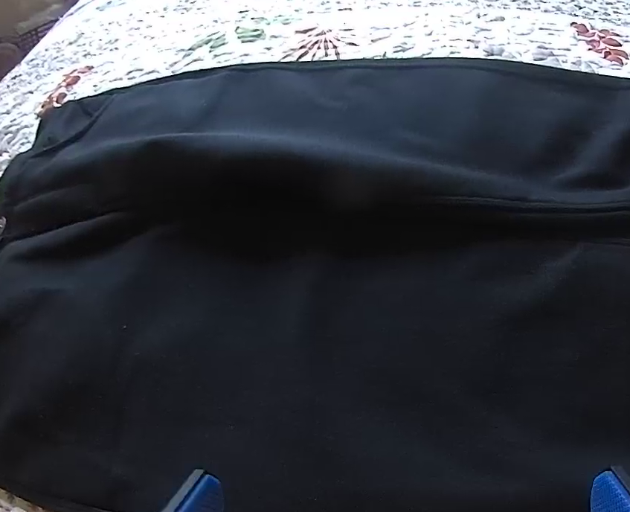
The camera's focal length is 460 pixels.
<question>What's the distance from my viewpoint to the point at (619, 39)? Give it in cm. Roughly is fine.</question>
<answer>37 centimeters.</answer>
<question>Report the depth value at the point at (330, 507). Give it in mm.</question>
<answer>173 millimeters.</answer>
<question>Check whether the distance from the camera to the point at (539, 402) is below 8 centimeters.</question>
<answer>Nope.</answer>
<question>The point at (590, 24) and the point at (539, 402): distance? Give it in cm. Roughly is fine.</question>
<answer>44 centimeters.</answer>
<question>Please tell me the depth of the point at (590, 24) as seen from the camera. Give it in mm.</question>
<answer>394 millimeters.</answer>
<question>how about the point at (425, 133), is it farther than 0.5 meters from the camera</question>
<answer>Nope.</answer>
